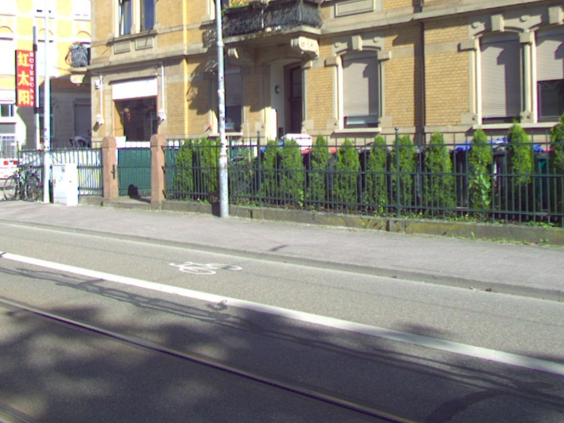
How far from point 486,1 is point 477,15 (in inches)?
14.2

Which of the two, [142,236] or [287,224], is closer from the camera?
[142,236]

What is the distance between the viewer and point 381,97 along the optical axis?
17353 millimetres

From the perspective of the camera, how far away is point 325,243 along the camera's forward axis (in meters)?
10.3

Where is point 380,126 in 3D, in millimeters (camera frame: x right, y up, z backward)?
(2531, 2202, -17370)

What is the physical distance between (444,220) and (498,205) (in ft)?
2.99

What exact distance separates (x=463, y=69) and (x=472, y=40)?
68 cm

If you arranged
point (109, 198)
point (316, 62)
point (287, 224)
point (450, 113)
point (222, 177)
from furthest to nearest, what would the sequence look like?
point (316, 62), point (450, 113), point (109, 198), point (222, 177), point (287, 224)

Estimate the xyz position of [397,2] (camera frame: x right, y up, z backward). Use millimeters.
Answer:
(2947, 5255, -16847)

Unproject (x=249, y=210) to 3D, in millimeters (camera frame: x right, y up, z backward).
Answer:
(-650, 26, -12543)

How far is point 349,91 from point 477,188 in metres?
8.52

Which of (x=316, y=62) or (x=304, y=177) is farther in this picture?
(x=316, y=62)

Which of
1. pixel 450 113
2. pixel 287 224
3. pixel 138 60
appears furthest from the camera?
pixel 138 60

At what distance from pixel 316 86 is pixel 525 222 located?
9286 millimetres

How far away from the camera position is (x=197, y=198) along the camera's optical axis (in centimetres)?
1340

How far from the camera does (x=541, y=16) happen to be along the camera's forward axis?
14863mm

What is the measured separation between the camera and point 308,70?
1842 cm

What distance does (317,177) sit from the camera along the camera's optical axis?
39.6ft

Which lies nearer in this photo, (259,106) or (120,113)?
(259,106)

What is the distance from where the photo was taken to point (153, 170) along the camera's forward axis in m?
13.7

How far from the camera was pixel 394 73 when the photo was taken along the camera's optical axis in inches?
672

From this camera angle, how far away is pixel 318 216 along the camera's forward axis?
11618mm

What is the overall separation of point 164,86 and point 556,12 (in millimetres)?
12068
